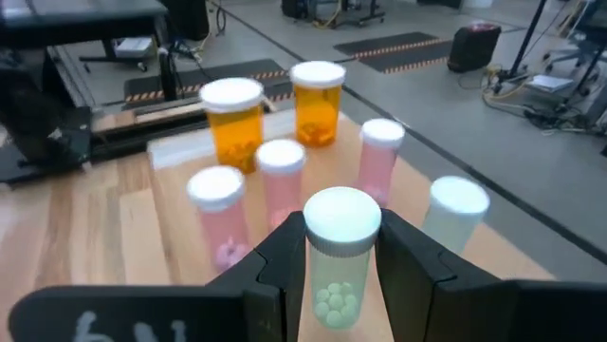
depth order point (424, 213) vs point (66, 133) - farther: Point (66, 133).
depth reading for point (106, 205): 430 millimeters.
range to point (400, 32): 4142 millimeters.
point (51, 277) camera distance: 340 millimeters.
